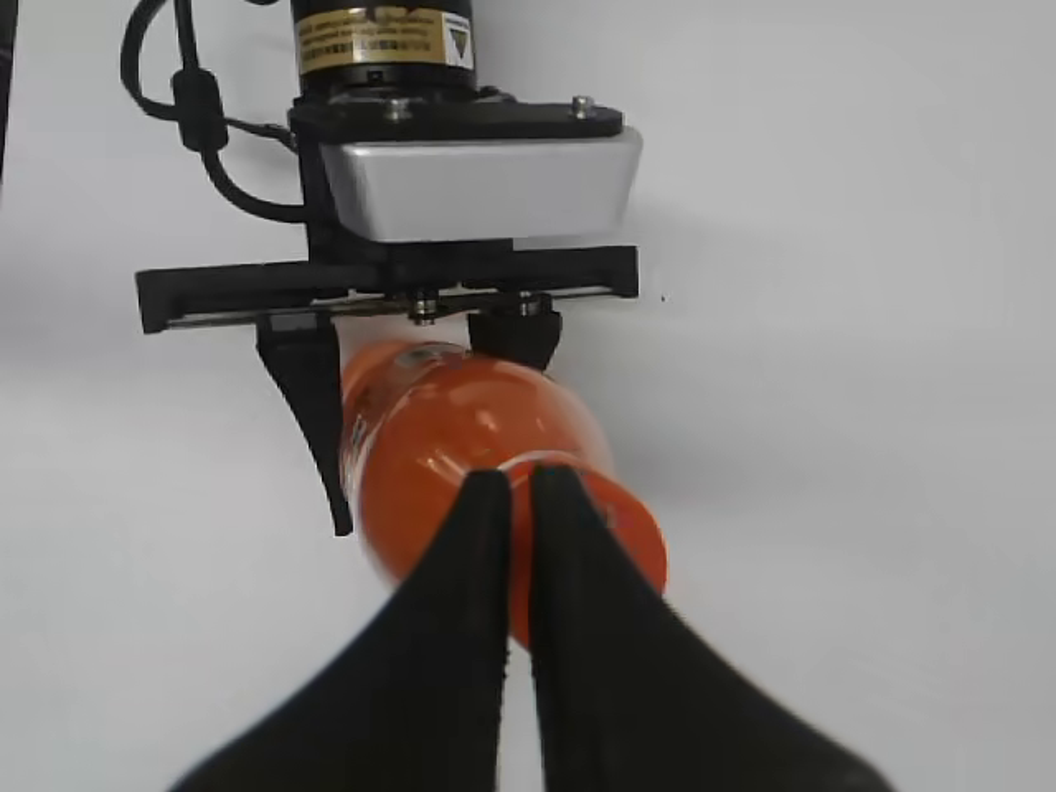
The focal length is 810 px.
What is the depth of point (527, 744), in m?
0.376
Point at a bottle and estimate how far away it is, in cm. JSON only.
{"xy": [434, 411], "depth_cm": 16.6}
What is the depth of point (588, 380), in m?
0.375
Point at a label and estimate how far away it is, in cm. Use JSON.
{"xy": [386, 33], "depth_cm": 23.2}
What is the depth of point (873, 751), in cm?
41.4
